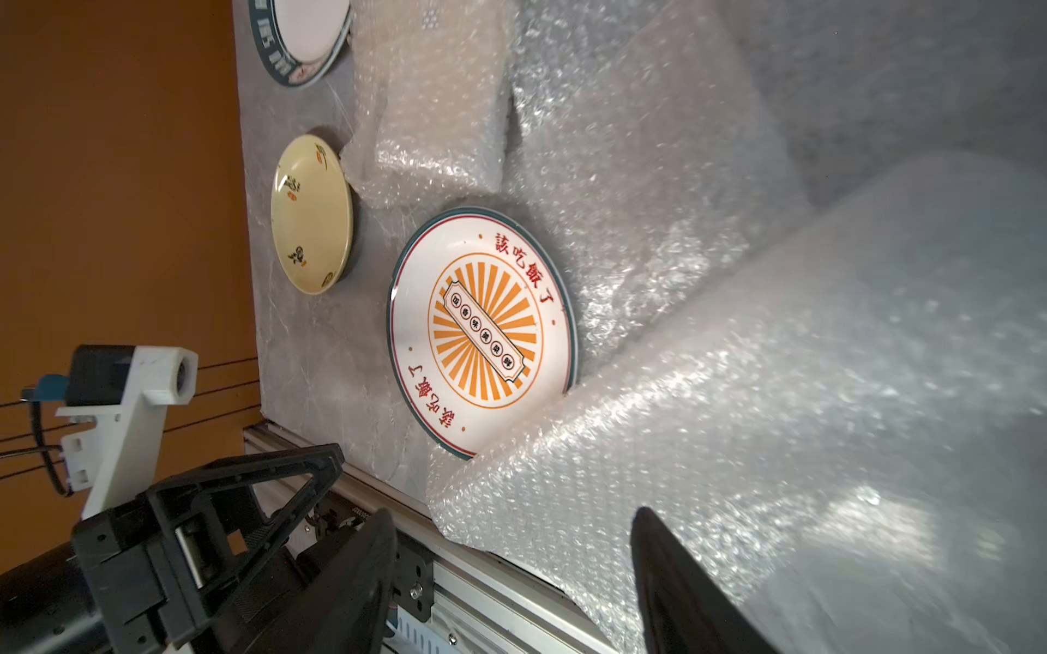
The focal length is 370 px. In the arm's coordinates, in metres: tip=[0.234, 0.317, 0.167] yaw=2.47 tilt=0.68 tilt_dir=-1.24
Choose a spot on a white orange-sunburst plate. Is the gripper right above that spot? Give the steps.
White orange-sunburst plate: at (481, 319)
Where the gripper would land: (661, 384)
Offset right in the picture ≈ -0.138 m
Offset up in the picture ≈ 0.028 m
Picture right, in the arm's axes = (cos(yaw), sin(yaw)) = (cos(2.47), sin(2.47)) = (-0.783, 0.622)
Picture up, in the arm's axes = (-sin(yaw), cos(yaw)) = (-0.622, -0.783)
Move = offset right × picture right + offset up × picture up = -0.138 × (-0.783, 0.622) + 0.028 × (-0.622, -0.783) = (0.091, -0.108) m
New position = tip + move = (0.234, 0.317) + (0.091, -0.108) = (0.325, 0.209) m
Distance to move = √(0.091² + (-0.108)²) = 0.141 m
Lined up (within 0.02 m)? 0.141 ≥ 0.02, so no
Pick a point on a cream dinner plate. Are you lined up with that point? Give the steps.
Cream dinner plate: at (311, 207)
Where the gripper would land: (661, 384)
Offset right in the picture ≈ -0.382 m
Offset up in the picture ≈ 0.130 m
Picture right, in the arm's axes = (cos(yaw), sin(yaw)) = (cos(2.47), sin(2.47)) = (-0.783, 0.622)
Picture up, in the arm's axes = (-sin(yaw), cos(yaw)) = (-0.622, -0.783)
Move = offset right × picture right + offset up × picture up = -0.382 × (-0.783, 0.622) + 0.130 × (-0.622, -0.783) = (0.218, -0.339) m
New position = tip + move = (0.234, 0.317) + (0.218, -0.339) = (0.452, -0.022) m
Distance to move = √(0.218² + (-0.339)²) = 0.403 m
Lined up (within 0.02 m)? 0.403 ≥ 0.02, so no
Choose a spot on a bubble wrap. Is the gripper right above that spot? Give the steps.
Bubble wrap: at (423, 153)
Where the gripper would land: (661, 384)
Offset right in the picture ≈ -0.141 m
Offset up in the picture ≈ 0.134 m
Picture right, in the arm's axes = (cos(yaw), sin(yaw)) = (cos(2.47), sin(2.47)) = (-0.783, 0.622)
Picture up, in the arm's axes = (-sin(yaw), cos(yaw)) = (-0.622, -0.783)
Move = offset right × picture right + offset up × picture up = -0.141 × (-0.783, 0.622) + 0.134 × (-0.622, -0.783) = (0.027, -0.193) m
New position = tip + move = (0.234, 0.317) + (0.027, -0.193) = (0.261, 0.124) m
Distance to move = √(0.027² + (-0.193)²) = 0.195 m
Lined up (within 0.02 m)? 0.195 ≥ 0.02, so no
